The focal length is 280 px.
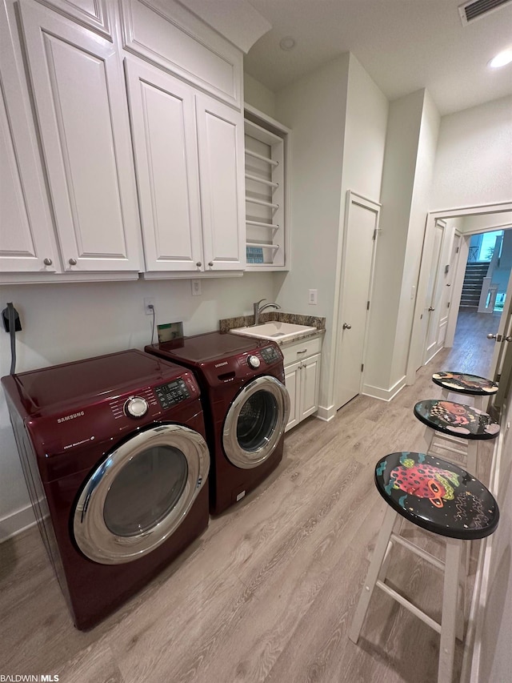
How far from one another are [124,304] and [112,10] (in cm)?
135

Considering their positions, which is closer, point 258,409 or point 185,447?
point 185,447

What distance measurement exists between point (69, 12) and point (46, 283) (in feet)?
3.68

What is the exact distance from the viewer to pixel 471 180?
2.82 metres

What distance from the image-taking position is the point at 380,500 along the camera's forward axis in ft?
5.91

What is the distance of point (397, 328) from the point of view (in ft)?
9.70

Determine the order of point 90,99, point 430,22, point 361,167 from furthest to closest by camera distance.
point 361,167 → point 430,22 → point 90,99

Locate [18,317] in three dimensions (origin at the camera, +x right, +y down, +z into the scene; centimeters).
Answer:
(-119, -12, 141)

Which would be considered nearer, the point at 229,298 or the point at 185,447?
the point at 185,447

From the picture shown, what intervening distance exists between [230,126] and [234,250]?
0.75 metres

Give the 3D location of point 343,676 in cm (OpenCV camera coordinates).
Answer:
(32, 124, 104)

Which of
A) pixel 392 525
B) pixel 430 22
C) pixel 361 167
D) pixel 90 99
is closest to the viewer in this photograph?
pixel 392 525

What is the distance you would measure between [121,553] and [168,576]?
40 cm

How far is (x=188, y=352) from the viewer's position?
1681 millimetres

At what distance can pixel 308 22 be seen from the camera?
1.76m

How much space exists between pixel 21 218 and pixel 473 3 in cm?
270

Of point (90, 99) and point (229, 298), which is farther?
point (229, 298)

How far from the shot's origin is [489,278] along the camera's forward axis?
9.10m

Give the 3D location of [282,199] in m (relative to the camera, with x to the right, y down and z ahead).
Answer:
(0.24, -1.28, 2.54)

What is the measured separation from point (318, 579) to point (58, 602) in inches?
47.2

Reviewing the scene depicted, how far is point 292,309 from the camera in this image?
2.74m

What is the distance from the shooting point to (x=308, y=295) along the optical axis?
2594mm

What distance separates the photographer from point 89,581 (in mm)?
1091
